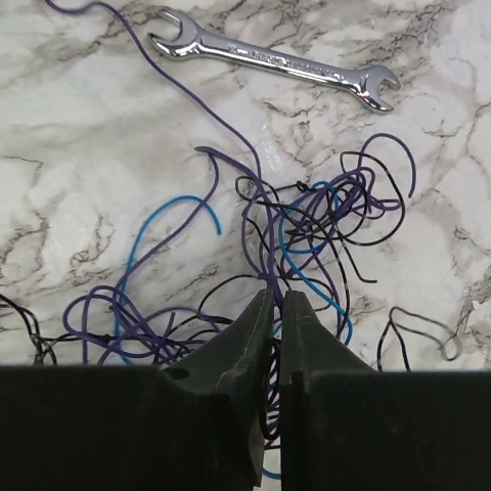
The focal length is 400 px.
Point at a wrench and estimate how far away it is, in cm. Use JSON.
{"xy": [192, 43], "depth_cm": 20.9}
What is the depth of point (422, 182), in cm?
26.6
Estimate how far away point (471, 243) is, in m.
0.280
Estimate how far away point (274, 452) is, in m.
0.223
